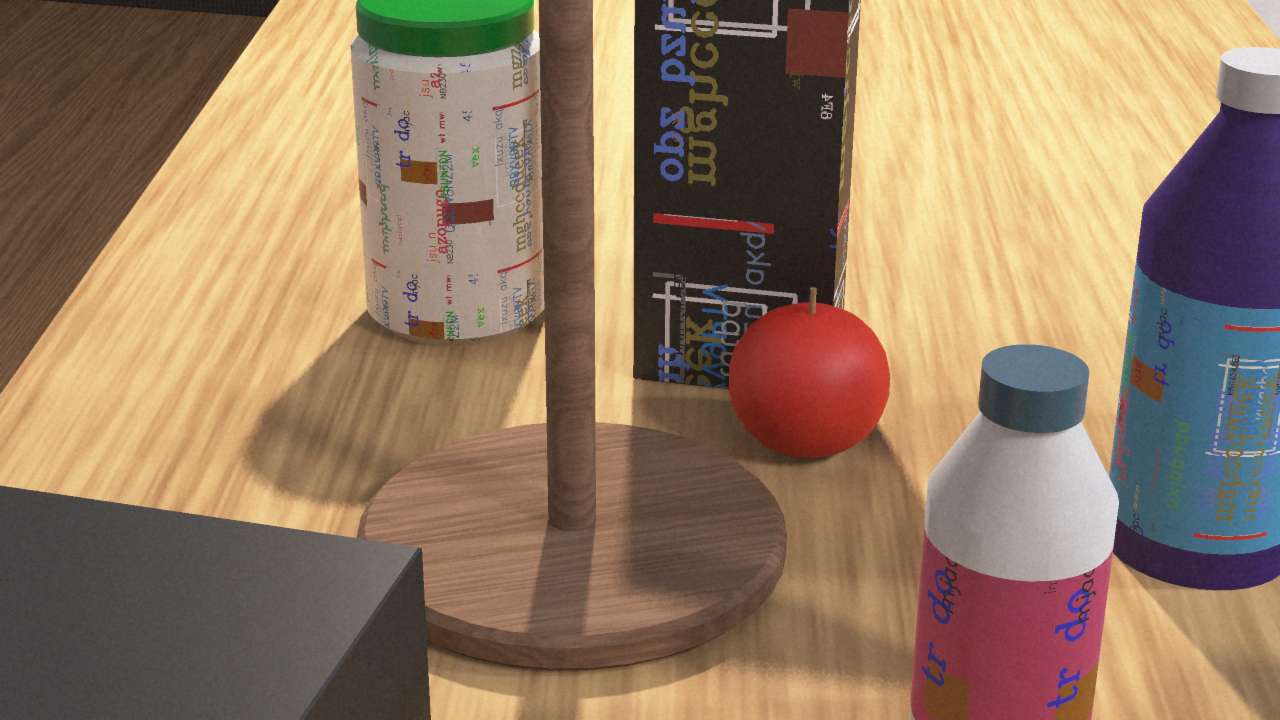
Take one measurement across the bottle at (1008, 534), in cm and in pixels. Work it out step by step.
True span ≈ 5.3 cm
Edge pixels: (924, 528), (1113, 543)
Span in pixels = √((1113 − 924)² + (543 − 528)²) = 190 px
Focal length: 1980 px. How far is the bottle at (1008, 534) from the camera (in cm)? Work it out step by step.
Depth = focal length × true span / span in pixels = 1980 × 5.3 / 190 = 55.2 cm
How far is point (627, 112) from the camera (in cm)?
115.6
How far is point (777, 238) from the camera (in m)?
0.80
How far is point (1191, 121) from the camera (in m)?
1.15
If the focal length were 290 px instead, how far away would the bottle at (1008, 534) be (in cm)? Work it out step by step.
Depth = focal length × true span / span in pixels = 290 × 5.3 / 190 = 8.1 cm
